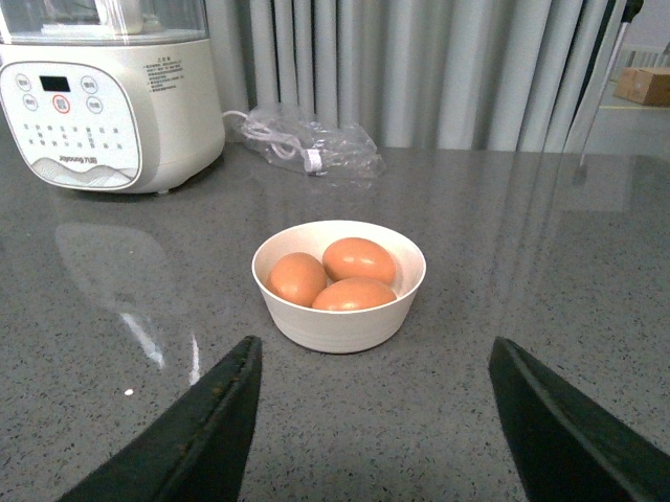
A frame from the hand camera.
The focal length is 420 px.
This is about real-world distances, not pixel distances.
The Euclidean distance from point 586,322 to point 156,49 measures 459mm.
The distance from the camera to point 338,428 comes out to 222mm.
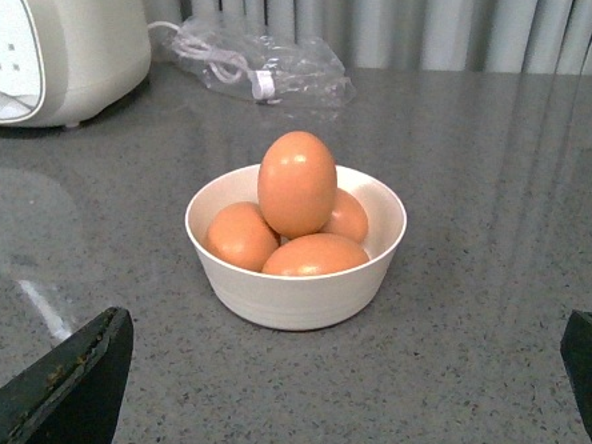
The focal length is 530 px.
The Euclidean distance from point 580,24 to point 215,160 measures 488mm.
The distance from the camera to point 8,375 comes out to 248mm.
